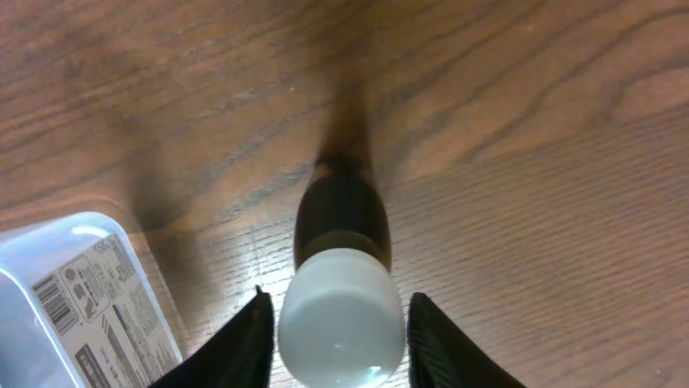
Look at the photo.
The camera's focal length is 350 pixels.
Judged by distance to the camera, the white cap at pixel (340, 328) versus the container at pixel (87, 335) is closer.
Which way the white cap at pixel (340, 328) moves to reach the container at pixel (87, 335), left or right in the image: left.
